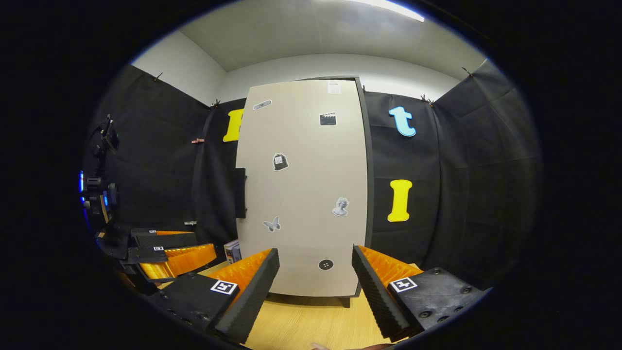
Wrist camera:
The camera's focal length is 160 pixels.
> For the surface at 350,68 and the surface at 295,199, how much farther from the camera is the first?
Approx. 73.3 cm.
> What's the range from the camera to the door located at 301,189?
Approx. 37.1 cm.
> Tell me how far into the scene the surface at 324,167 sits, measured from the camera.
Approx. 36.7 cm.
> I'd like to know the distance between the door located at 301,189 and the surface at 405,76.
Approx. 163.7 cm.
